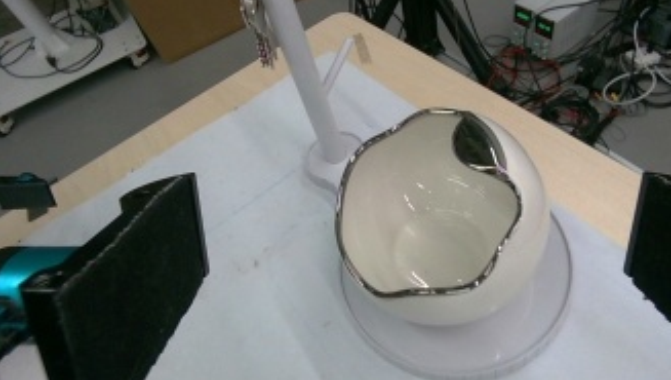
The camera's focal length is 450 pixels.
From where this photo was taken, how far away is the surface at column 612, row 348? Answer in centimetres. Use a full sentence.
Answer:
The distance between the lens and the surface at column 612, row 348 is 27.2 centimetres.
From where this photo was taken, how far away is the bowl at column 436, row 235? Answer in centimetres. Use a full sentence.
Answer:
The distance between the lens and the bowl at column 436, row 235 is 32.5 centimetres.
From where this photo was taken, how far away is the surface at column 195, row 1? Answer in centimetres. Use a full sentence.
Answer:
The distance between the lens and the surface at column 195, row 1 is 169.6 centimetres.
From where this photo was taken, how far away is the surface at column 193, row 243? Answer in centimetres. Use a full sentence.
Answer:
The distance between the lens and the surface at column 193, row 243 is 9.1 centimetres.
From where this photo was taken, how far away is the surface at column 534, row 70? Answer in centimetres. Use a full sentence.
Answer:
The distance between the lens and the surface at column 534, row 70 is 133.9 centimetres.
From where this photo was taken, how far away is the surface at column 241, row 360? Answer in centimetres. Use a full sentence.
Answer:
The distance between the lens and the surface at column 241, row 360 is 33.3 centimetres.
